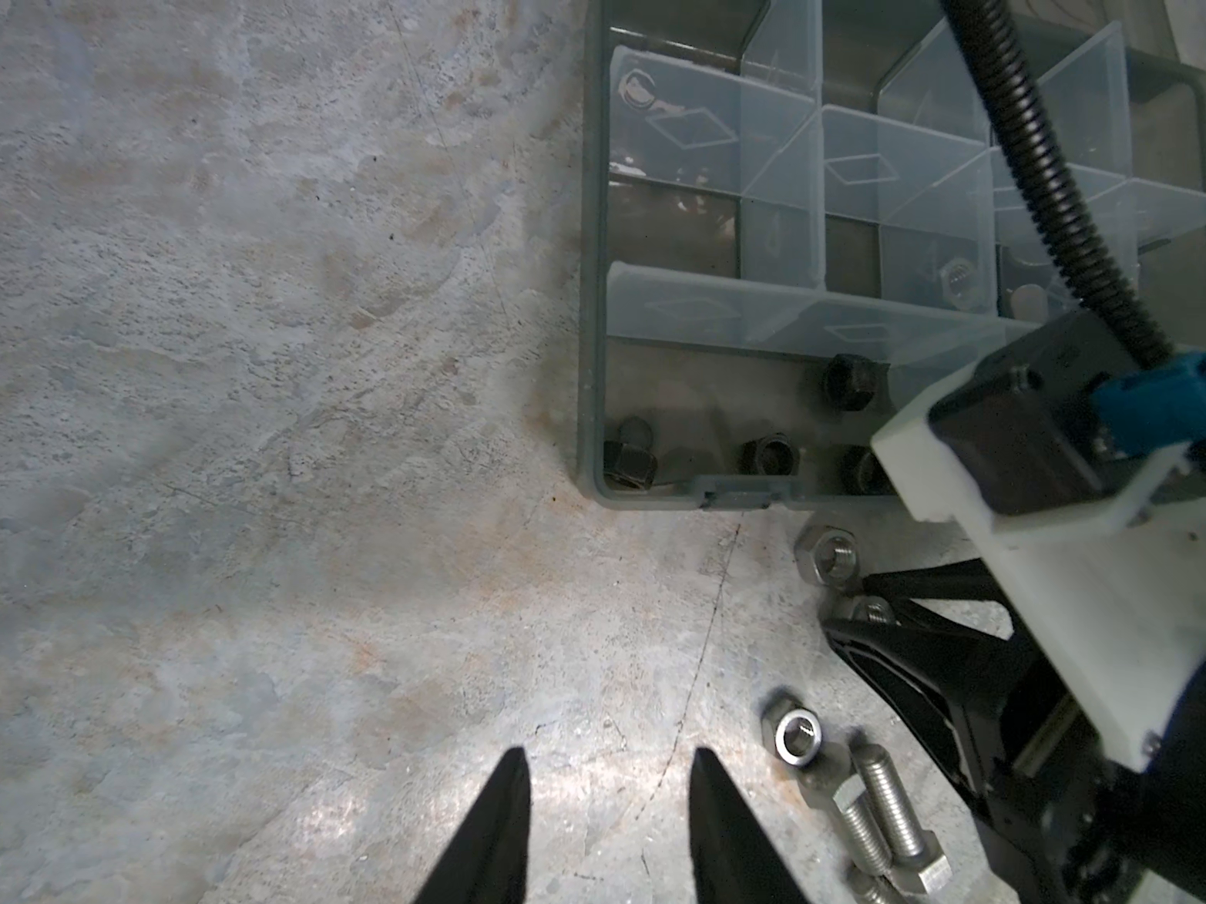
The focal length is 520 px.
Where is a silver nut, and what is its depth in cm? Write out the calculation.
Location: (828, 563)
Edge pixels: (796, 556), (857, 556)
Span in pixels = 857 − 796 = 61 px
Actual span ≈ 2.7 cm
Distance from the camera = focal length × actual span / span in pixels = 520 × 2.7 / 61 = 23.0 cm
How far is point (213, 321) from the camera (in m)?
0.180
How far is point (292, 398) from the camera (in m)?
0.185
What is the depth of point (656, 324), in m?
0.196
